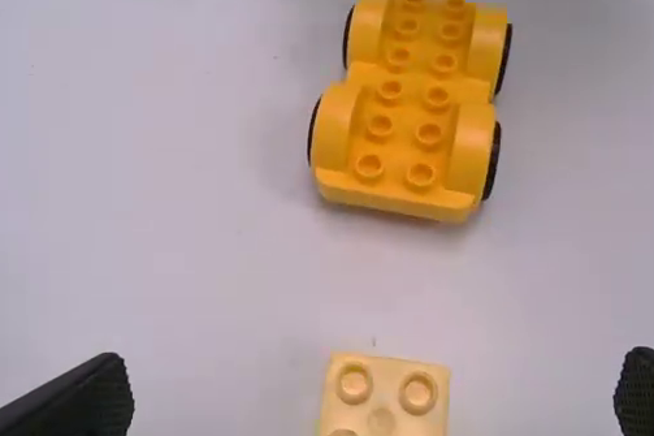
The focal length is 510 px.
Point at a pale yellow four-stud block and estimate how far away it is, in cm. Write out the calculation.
Pixel: (380, 431)
Endpoints: (318, 426), (446, 432)
Span in the image = √((446 − 318)² + (432 − 426)²) = 128 px
Physical span ≈ 3.1 cm
Distance from the camera = focal length × physical span / span in the image = 510 × 3.1 / 128 = 12.4 cm
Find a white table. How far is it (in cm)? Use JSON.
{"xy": [141, 216], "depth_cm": 17.7}
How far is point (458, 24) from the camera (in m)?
0.187
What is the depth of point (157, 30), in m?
0.225
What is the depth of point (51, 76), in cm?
21.2
